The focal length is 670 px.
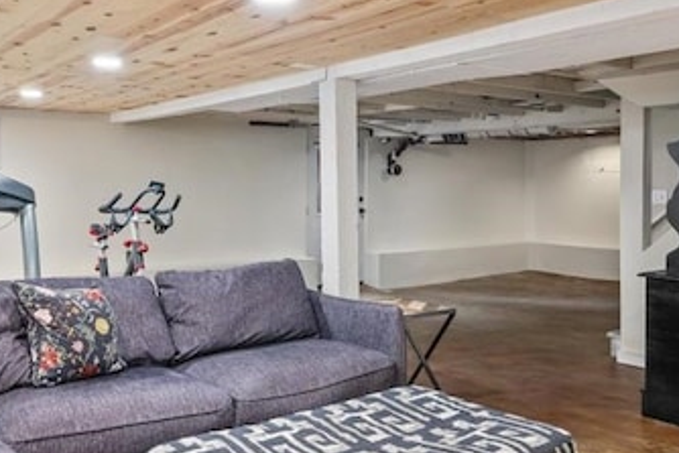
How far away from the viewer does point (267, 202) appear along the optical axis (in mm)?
7896

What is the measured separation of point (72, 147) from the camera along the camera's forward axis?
6.42m

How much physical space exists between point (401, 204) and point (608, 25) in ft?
21.7

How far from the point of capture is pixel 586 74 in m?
4.71

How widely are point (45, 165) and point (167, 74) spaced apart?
2.71 metres

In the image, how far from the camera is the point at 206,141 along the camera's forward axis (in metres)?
7.34

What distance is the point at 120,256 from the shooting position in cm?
685

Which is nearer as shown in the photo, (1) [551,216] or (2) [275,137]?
(2) [275,137]

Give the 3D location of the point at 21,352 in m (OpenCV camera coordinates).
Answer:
(-1.34, 0.53, 2.70)

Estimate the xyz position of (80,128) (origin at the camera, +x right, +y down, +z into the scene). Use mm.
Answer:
(-2625, -987, 6460)

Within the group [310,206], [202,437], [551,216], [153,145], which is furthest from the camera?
[551,216]

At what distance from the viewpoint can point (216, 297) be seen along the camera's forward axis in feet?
11.2

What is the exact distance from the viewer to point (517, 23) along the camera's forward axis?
3.05m

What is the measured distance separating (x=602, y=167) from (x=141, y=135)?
21.9 ft

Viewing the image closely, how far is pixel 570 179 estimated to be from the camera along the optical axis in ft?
34.4

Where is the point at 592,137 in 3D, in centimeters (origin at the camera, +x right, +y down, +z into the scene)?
(358, -131, 1004)

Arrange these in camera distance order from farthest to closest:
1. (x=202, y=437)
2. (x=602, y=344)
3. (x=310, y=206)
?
(x=310, y=206) > (x=602, y=344) > (x=202, y=437)

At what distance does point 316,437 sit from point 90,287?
1430mm

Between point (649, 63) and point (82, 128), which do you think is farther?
point (82, 128)

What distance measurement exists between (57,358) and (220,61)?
1.95m

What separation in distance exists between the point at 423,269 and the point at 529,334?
3.25m

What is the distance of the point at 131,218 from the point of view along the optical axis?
533cm

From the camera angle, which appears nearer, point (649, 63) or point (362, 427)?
point (362, 427)
